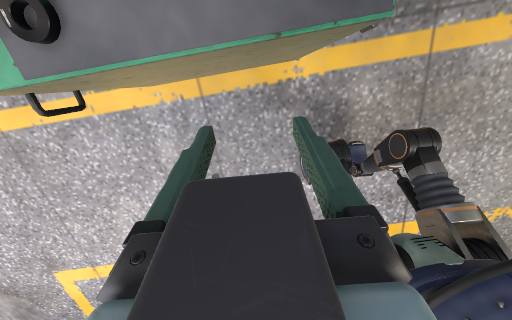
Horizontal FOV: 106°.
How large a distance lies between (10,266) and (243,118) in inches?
78.88

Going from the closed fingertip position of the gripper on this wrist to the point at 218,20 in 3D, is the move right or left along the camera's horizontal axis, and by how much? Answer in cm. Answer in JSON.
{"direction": "left", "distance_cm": 4.7}

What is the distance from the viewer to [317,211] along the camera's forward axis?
125.0cm

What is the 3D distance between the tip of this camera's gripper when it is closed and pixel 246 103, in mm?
866

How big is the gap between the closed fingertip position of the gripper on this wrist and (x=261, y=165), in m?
0.96

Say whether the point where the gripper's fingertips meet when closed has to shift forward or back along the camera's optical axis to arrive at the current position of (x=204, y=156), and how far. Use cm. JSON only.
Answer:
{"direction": "back", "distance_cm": 3.5}

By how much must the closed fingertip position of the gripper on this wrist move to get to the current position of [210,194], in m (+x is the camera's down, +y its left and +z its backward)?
(0.034, 0.009, 0.120)

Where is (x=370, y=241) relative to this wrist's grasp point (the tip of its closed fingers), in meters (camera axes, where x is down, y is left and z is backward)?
(0.049, -0.035, 0.111)

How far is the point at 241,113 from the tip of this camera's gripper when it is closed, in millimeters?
873

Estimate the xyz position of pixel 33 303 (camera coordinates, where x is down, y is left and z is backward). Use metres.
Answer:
(1.149, 1.782, -1.562)

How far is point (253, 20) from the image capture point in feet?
0.83

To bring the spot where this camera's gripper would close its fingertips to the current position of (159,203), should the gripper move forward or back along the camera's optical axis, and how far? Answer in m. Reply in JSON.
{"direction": "back", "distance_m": 0.076}

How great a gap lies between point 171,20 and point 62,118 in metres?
1.17

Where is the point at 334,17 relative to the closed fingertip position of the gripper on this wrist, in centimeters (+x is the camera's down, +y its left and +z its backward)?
(-16.0, -10.5, -8.8)

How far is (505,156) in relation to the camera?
3.670ft

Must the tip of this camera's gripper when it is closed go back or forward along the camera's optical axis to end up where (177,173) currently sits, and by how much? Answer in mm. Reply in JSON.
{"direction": "back", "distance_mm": 57}

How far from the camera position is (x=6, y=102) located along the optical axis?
0.98 meters

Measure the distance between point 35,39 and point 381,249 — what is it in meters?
0.41

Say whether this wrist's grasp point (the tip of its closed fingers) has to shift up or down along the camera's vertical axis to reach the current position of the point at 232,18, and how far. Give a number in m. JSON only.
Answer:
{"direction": "up", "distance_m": 0.158}

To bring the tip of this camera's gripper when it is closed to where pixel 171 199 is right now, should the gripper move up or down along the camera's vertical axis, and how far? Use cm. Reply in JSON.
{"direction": "down", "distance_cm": 4.4}
